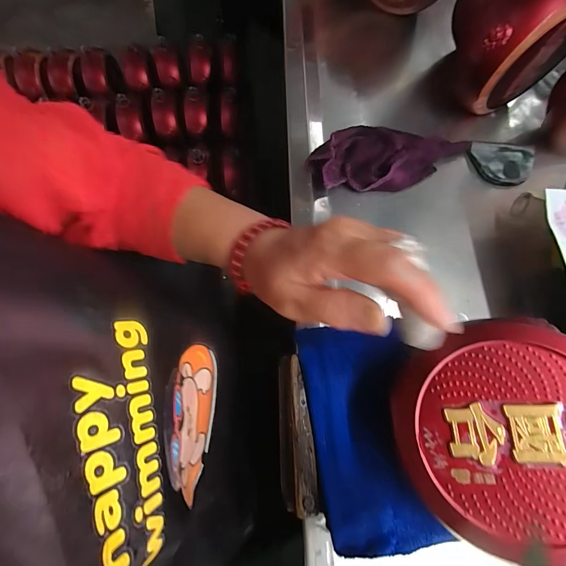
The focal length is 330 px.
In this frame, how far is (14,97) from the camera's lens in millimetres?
218

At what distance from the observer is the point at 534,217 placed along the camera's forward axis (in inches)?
14.09

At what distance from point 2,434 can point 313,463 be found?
0.642ft

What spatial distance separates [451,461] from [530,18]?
39.7 centimetres

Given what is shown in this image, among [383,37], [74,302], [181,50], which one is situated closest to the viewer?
[74,302]

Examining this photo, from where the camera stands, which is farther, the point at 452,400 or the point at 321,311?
the point at 452,400

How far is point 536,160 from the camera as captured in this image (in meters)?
0.399

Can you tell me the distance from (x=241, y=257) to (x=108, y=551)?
17.1 centimetres

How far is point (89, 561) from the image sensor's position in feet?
0.459

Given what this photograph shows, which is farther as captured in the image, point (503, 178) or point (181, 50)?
point (181, 50)

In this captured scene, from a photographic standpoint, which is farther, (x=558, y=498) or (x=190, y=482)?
(x=190, y=482)

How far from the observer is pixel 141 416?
7.64 inches

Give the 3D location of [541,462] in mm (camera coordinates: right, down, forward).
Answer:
(144, 100, 185)

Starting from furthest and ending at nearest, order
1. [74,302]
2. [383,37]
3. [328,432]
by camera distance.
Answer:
1. [383,37]
2. [328,432]
3. [74,302]

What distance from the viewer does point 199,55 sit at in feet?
2.652

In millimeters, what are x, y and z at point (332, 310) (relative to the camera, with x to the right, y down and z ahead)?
(27, 15, 183)

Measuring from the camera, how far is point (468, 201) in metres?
0.391

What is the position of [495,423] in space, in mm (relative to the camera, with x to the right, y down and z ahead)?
(126, 83, 196)

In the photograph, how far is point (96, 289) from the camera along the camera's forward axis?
8.33 inches

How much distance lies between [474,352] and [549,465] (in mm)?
68

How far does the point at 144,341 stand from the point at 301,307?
0.105m

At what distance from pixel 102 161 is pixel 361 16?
48.2 centimetres

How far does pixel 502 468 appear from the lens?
0.190 metres
